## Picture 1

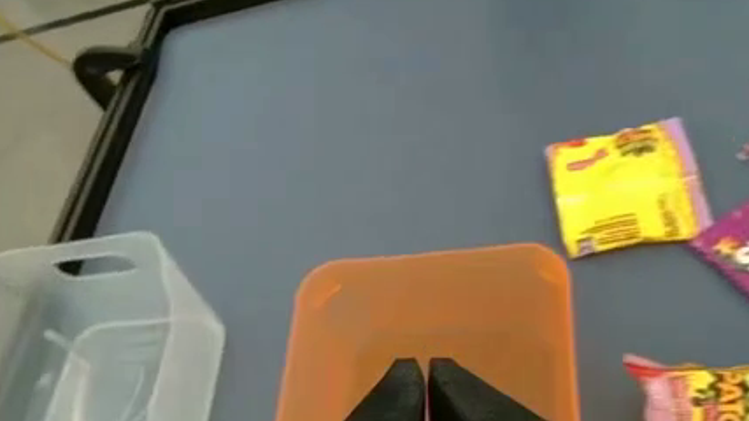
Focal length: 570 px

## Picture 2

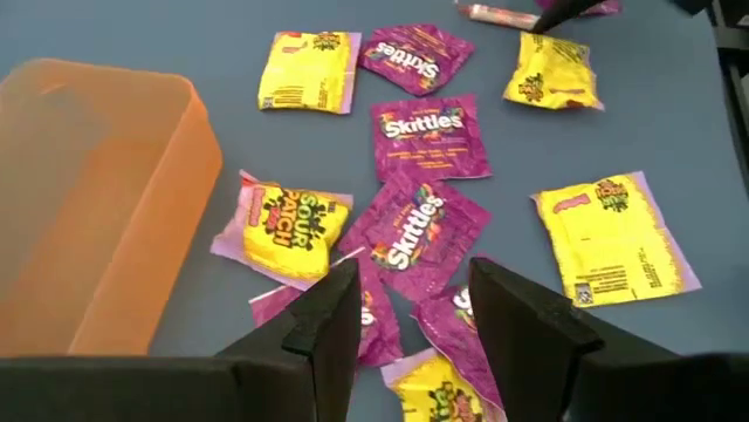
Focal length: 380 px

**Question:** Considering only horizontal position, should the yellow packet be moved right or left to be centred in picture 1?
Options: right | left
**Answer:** left

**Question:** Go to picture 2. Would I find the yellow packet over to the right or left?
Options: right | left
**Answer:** right

